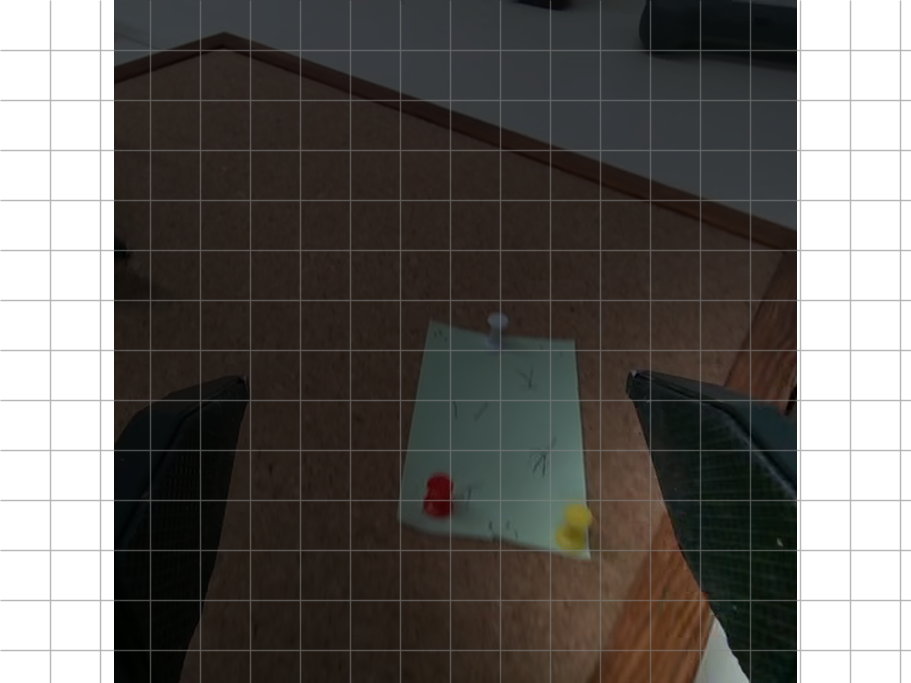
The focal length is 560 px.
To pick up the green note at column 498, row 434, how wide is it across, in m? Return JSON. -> {"value_m": 0.051}
